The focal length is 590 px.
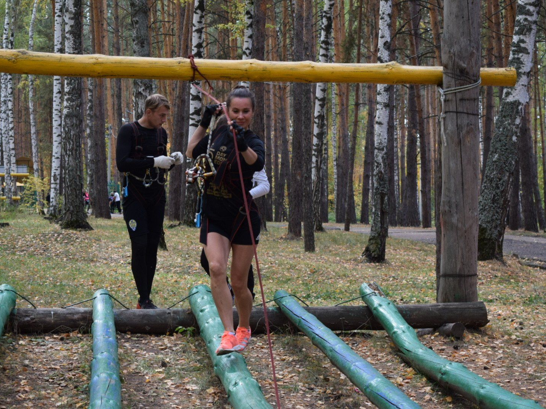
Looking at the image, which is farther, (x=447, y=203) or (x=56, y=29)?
(x=56, y=29)

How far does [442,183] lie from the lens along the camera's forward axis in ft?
21.1

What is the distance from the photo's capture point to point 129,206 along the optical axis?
20.6ft

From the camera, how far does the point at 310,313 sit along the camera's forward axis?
611 cm

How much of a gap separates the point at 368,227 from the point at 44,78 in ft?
75.1

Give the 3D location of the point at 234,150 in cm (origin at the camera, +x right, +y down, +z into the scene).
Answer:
(-31, -43, 473)

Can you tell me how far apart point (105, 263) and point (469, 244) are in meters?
7.37

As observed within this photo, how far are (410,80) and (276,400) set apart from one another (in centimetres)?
357

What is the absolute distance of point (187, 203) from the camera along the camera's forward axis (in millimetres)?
18325

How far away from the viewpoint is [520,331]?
644cm

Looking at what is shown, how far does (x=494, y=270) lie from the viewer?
1093 centimetres

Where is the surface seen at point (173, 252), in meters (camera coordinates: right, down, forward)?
(-2.12, 1.02, 12.54)

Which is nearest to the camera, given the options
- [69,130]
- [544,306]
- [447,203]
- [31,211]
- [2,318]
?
[2,318]

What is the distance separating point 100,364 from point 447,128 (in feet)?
13.7

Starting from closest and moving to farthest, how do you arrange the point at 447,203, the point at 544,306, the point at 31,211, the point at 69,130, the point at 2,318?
the point at 2,318 < the point at 447,203 < the point at 544,306 < the point at 69,130 < the point at 31,211

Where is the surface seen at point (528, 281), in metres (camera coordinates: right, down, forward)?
(4.53, 1.37, 10.47)

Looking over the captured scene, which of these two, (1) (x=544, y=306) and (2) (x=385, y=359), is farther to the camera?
(1) (x=544, y=306)

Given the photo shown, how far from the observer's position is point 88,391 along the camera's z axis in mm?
4518

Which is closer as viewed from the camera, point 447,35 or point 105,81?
point 447,35

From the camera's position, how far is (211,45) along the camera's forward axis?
3931cm

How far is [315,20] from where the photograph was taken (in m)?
36.2

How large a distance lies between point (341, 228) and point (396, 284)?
15.6 metres

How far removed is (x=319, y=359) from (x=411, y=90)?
2290 centimetres
